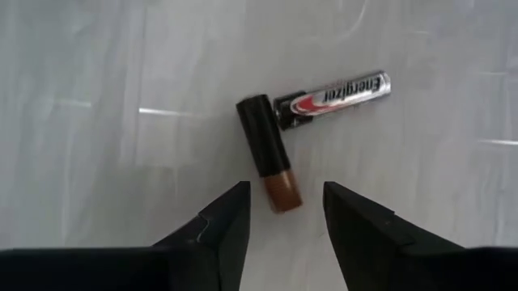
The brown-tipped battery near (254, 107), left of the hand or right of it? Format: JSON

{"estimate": "left"}

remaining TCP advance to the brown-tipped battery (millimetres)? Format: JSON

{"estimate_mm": 12}

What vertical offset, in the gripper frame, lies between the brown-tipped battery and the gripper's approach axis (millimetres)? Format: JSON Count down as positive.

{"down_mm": -33}

